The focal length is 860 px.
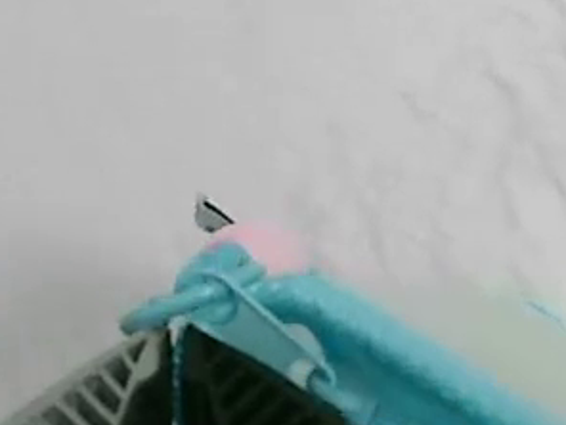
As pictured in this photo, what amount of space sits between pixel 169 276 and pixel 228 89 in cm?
7.5

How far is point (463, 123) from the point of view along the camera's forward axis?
31.1cm

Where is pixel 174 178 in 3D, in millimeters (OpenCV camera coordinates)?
(-41, -13, 327)

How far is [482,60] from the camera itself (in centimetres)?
31.1

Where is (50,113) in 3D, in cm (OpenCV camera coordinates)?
(-9.3, -3.9, 33.8)

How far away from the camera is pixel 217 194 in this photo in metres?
0.324

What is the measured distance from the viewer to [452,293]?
30.7cm

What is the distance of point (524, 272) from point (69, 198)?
170 mm

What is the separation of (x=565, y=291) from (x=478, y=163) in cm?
5.1

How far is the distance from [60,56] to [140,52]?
0.034 m

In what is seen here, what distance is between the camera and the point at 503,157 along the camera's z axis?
1.008 feet

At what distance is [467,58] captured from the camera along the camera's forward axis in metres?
0.312

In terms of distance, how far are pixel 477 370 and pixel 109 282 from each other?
13.7 cm

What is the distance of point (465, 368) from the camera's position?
30.3 cm

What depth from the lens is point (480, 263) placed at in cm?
30.6

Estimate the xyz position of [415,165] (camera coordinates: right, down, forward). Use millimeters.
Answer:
(47, -17, 312)

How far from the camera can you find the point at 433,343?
1.001ft

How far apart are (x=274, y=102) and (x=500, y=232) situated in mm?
93
